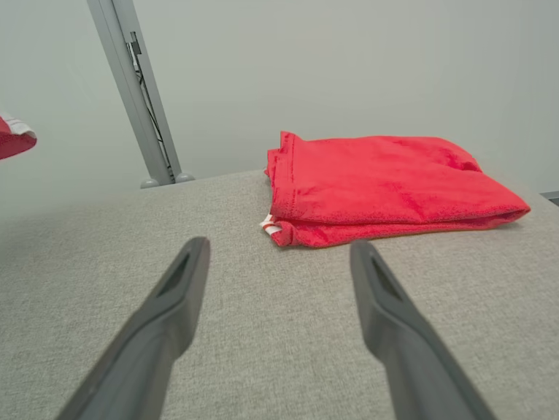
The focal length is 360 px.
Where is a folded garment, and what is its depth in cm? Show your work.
Location: (387, 191)
Opposite edges: (270, 189), (521, 197)
Size in pixels = sqrt((521 - 270)^2 + (197 - 189)^2) = 251 px
True size ≈ 20.0 cm
Depth = focal length * true size / size in pixels = 360 * 20.0 / 251 = 28.7 cm
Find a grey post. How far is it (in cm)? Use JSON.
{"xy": [132, 80], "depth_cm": 59.9}
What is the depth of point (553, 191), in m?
0.822
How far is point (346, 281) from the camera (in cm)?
24.9
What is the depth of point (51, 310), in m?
0.252
